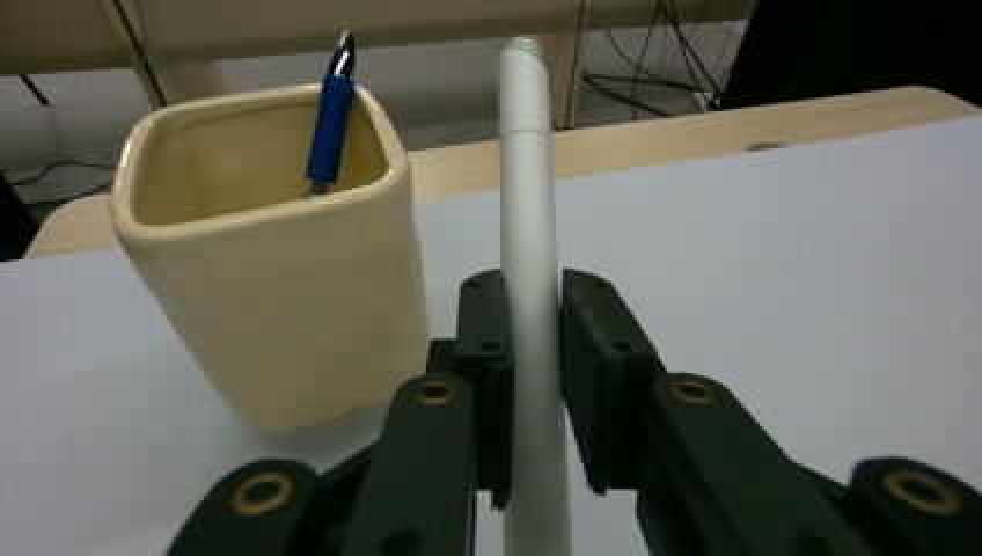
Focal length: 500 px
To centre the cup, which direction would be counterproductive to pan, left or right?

right

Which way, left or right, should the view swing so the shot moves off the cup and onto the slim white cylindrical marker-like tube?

right

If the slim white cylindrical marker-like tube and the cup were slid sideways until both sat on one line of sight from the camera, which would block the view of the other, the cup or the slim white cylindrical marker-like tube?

the slim white cylindrical marker-like tube

